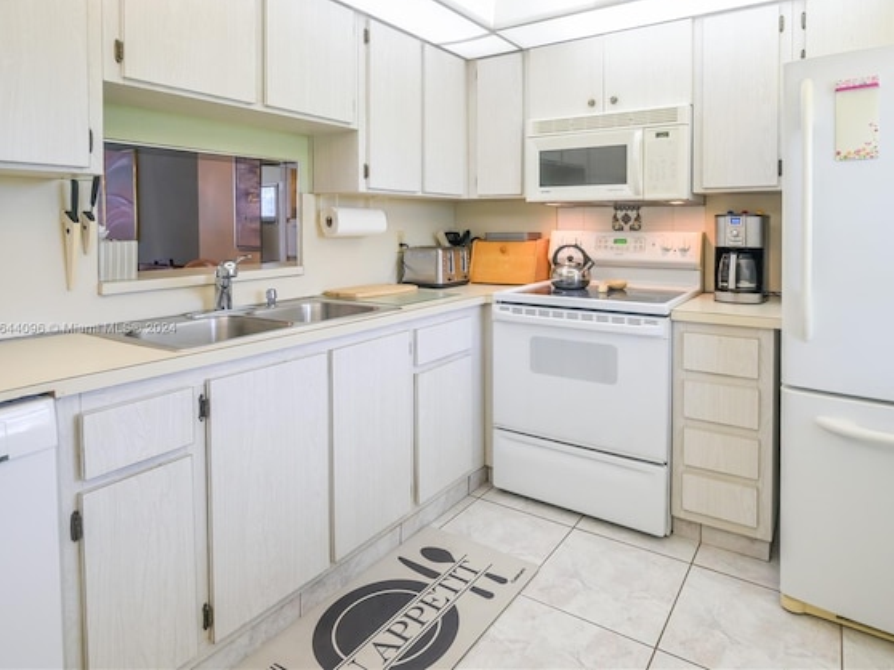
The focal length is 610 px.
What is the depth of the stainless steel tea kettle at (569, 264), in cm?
296.3
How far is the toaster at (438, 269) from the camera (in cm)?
313.3
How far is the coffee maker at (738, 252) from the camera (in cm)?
251.0
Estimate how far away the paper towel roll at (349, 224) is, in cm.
270.3
